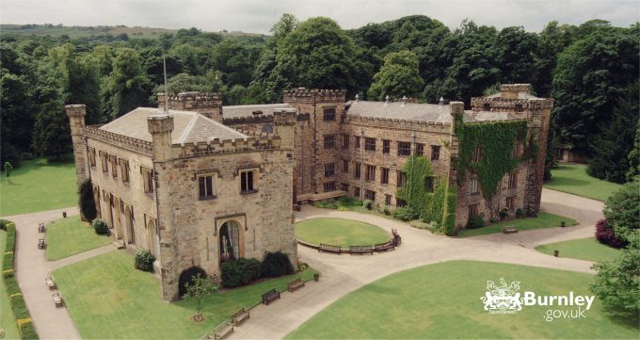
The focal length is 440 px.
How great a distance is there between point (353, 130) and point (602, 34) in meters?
49.9

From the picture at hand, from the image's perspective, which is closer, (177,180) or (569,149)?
(177,180)

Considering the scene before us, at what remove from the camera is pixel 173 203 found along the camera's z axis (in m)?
28.6

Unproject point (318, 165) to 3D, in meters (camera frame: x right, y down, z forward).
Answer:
(-0.18, -0.58, 54.53)

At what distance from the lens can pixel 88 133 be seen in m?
43.7

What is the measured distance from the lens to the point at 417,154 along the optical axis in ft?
153

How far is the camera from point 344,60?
7750 cm

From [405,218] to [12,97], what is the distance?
67.2 m

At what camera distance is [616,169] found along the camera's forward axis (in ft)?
210

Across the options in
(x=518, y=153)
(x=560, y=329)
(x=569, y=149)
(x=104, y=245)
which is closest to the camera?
(x=560, y=329)

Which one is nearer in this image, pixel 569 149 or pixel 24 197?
pixel 24 197

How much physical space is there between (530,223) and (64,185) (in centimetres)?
6013

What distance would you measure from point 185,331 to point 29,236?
26.5 meters

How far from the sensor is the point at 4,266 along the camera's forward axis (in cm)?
3403

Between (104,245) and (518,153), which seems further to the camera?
(518,153)

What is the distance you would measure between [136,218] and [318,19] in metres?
56.3

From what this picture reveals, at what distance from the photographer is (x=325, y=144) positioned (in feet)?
180

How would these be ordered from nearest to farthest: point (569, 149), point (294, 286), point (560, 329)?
point (560, 329) → point (294, 286) → point (569, 149)

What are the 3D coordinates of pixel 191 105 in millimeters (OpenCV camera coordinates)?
(-13162, -6557, 45062)

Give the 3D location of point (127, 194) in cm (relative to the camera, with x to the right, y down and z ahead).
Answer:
(-1592, 202, 3638)

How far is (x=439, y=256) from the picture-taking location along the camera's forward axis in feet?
123

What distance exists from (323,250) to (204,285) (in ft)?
44.5

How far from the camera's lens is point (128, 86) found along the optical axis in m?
79.7
